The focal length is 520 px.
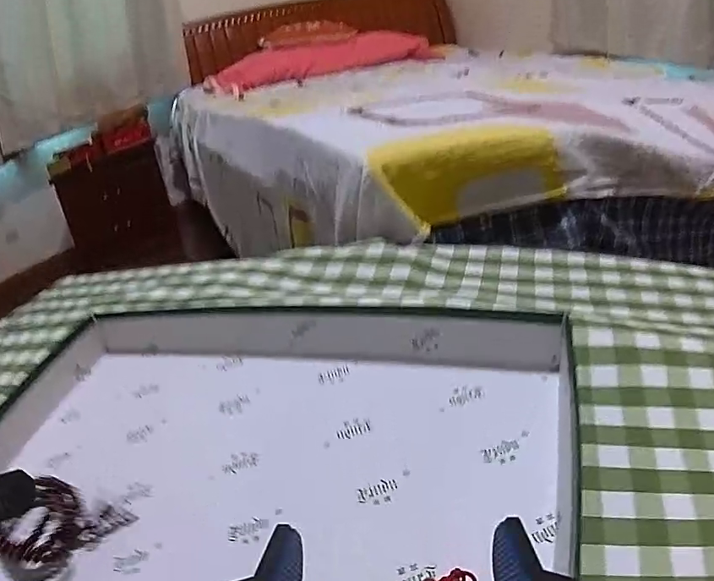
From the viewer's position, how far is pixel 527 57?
184.8 centimetres

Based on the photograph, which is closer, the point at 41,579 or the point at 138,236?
the point at 41,579

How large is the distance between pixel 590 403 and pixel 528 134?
373 mm

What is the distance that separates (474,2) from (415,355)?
262.9 cm

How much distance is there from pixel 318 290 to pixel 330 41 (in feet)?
6.347

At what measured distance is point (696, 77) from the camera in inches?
52.14

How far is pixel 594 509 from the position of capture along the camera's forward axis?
18.5cm

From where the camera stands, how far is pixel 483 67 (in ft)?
4.724

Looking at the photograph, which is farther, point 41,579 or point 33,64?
point 33,64

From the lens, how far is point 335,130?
0.611m

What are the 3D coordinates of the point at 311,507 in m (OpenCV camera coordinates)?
(-0.021, 0.093, 0.210)

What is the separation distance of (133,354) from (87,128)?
2.179m

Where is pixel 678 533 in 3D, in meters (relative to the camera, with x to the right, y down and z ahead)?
(0.132, 0.092, 0.164)

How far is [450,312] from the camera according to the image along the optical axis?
275 millimetres

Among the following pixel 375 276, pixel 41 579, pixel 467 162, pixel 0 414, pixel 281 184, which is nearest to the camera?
pixel 41 579

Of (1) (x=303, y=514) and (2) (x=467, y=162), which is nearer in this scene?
(1) (x=303, y=514)

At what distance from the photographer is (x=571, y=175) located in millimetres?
537

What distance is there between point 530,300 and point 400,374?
146 millimetres

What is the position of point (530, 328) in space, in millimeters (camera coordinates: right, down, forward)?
(90, 18, 260)

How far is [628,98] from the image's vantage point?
839 mm

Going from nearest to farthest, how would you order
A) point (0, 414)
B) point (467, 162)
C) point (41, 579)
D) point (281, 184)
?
point (41, 579) → point (0, 414) → point (467, 162) → point (281, 184)

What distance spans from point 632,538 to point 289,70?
6.618 feet

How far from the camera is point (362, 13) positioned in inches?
94.17
